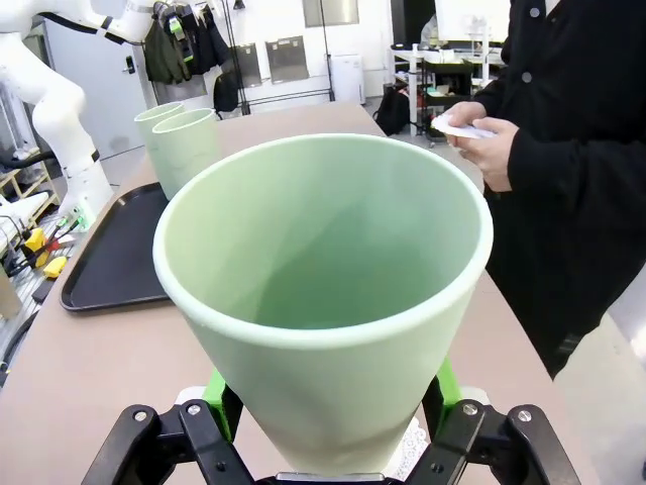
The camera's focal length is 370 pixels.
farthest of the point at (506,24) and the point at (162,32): The point at (162,32)
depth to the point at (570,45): 33.4 cm
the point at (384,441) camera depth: 10.3 cm
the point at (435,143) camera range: 281.2 cm
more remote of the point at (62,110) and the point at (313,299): The point at (62,110)
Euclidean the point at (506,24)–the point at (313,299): 319.8 cm
